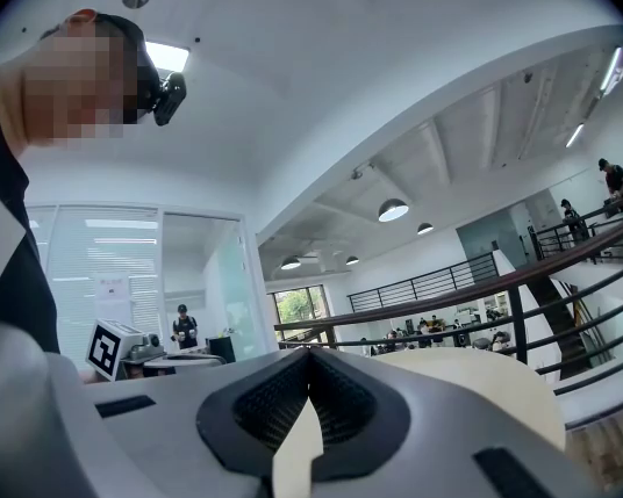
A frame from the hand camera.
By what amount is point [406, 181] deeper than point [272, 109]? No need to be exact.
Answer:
2.6 meters
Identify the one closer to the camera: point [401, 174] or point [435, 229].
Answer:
point [401, 174]
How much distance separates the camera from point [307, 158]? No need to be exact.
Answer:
1.6 meters
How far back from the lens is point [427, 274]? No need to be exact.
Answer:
5.6 meters
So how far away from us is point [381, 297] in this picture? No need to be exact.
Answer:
6.5 meters
